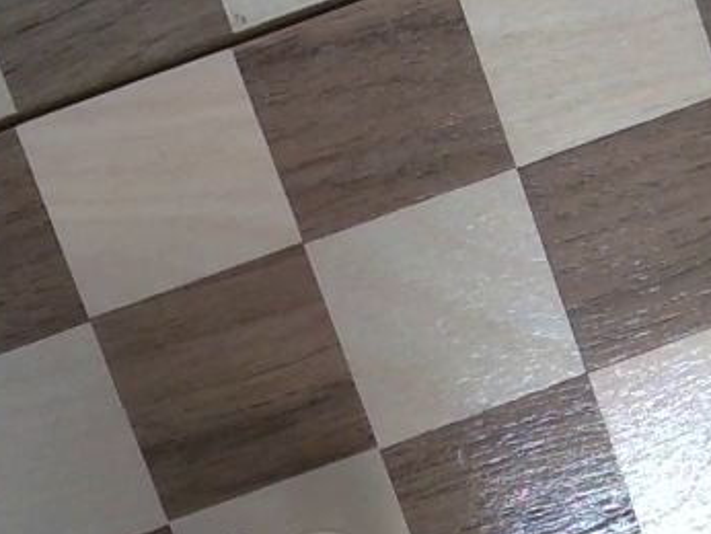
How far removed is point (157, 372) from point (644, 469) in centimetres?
6.9

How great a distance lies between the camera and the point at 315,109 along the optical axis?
10.9 cm

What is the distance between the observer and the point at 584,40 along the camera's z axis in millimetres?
111

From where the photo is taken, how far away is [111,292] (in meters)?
0.108

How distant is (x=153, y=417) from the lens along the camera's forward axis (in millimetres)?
108

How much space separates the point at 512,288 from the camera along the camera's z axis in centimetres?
11.1

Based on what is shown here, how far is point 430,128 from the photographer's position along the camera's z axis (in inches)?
4.33

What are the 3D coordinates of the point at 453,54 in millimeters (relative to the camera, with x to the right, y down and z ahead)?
(13, -28, 110)

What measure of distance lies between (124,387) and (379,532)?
4.0 centimetres

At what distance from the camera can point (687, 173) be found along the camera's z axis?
0.112 m

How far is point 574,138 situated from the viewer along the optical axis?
0.364 ft

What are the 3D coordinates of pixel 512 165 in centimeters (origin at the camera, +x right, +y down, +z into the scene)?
(2.1, -1.4, 11.1)

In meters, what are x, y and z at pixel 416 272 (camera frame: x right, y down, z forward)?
(0.008, 0.001, 0.110)

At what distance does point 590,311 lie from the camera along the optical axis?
11.1cm

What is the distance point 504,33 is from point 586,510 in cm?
6.6

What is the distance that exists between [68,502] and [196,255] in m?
0.038
